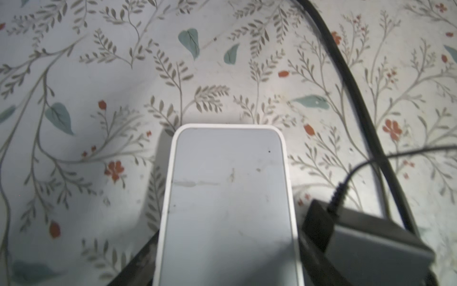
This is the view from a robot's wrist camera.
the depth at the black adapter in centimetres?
7.6
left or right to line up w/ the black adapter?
right
